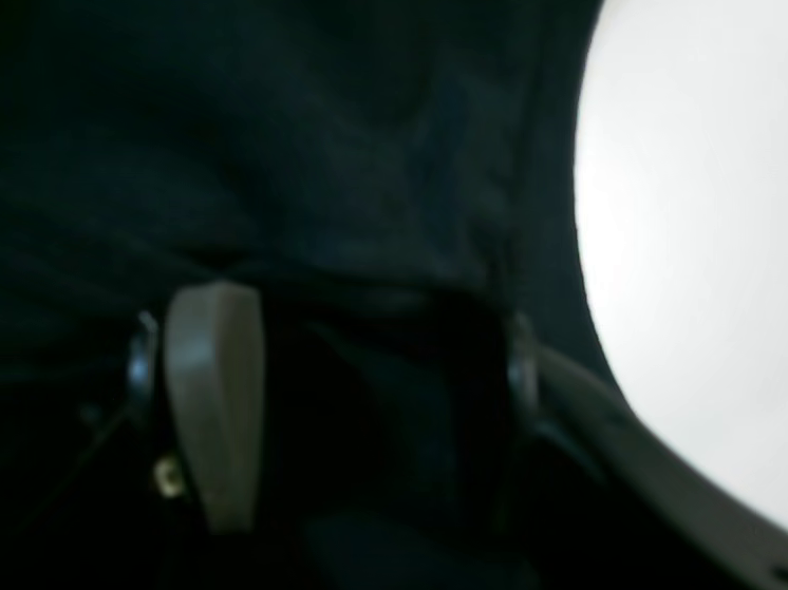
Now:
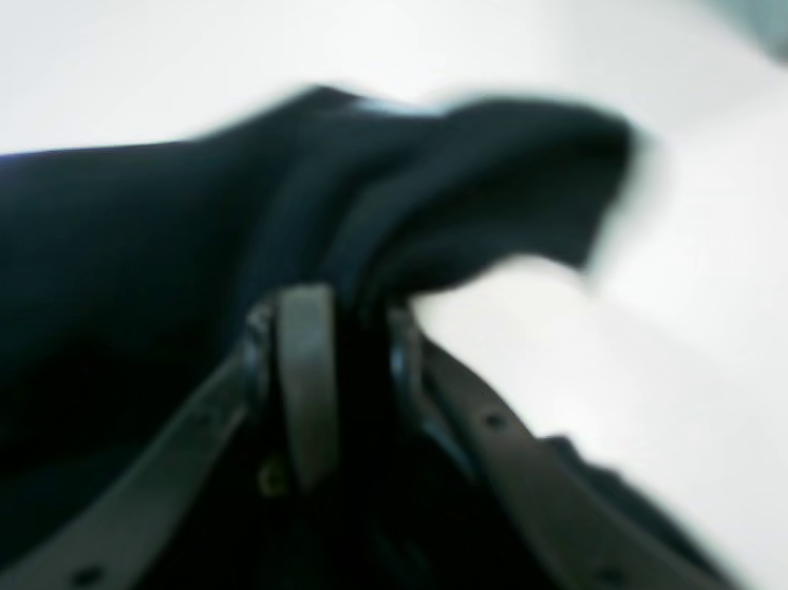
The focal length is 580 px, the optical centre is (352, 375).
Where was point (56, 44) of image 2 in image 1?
out of view
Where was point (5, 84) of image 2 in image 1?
out of view
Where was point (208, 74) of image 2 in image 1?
out of view
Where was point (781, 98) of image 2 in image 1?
out of view
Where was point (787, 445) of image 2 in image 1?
out of view
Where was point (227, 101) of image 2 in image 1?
out of view
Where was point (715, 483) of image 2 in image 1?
out of view
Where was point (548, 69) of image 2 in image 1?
out of view
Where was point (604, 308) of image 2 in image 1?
out of view
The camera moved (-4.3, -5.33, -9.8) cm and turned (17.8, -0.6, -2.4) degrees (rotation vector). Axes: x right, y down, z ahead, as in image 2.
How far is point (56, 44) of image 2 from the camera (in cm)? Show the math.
Match in image 1: out of view, so can't triangulate
Depth: about 22.1 cm
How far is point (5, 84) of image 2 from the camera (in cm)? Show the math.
Match in image 1: out of view, so can't triangulate
Depth: about 21.4 cm
